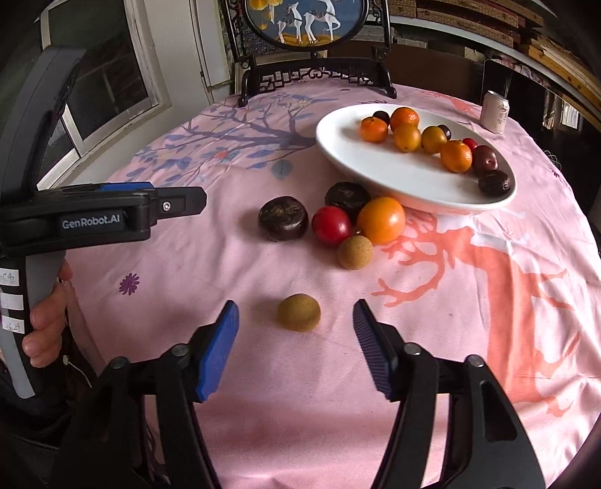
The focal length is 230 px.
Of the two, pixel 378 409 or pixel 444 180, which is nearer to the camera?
pixel 378 409

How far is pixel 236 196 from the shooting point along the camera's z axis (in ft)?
0.771

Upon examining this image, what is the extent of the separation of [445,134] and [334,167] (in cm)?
17.2

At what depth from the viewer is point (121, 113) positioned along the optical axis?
853 millimetres

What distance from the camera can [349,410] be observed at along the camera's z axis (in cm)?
10.3

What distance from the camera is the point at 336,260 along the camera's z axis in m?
0.171

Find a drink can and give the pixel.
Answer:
(496, 112)

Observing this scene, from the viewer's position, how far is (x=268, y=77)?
49.0cm

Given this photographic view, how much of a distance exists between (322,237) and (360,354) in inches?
3.41

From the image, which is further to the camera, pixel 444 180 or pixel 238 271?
pixel 444 180

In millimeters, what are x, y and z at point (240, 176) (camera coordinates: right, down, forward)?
(-66, -81, 258)

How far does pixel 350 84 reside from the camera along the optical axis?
0.508 m

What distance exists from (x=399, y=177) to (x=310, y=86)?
45.2 centimetres

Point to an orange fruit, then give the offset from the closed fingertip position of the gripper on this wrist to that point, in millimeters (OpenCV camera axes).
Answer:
(381, 220), offset (58, -54, 26)

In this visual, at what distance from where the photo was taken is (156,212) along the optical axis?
0.359 feet

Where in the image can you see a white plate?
[375,165]

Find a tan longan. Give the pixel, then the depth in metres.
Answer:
[355,252], 0.150 metres

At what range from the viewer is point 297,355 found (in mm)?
129

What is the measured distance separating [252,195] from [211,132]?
0.859 feet

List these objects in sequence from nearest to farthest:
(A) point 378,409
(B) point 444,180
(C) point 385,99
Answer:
(A) point 378,409 → (B) point 444,180 → (C) point 385,99

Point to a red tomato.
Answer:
(332, 225)

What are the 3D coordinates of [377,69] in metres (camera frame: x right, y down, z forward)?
(0.208, -0.457, 0.444)
